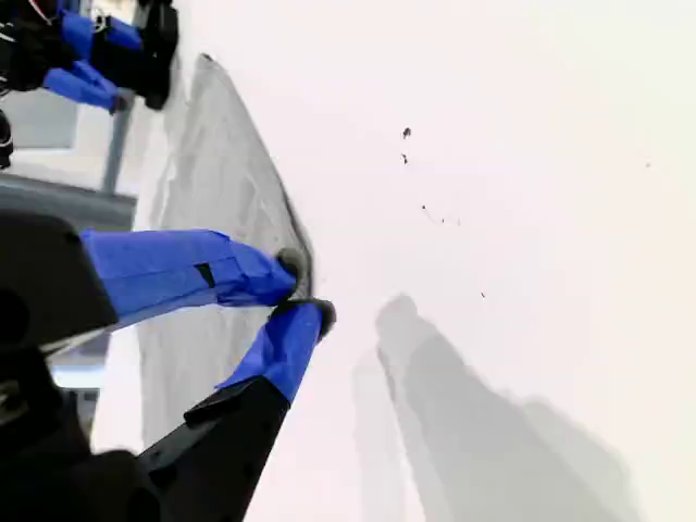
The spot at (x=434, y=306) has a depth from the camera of 13.6 centimeters.
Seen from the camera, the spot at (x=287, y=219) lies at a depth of 22.5 centimeters.
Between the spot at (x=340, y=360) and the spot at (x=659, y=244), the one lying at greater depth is the spot at (x=340, y=360).
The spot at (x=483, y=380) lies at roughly 12.0 centimeters from the camera.
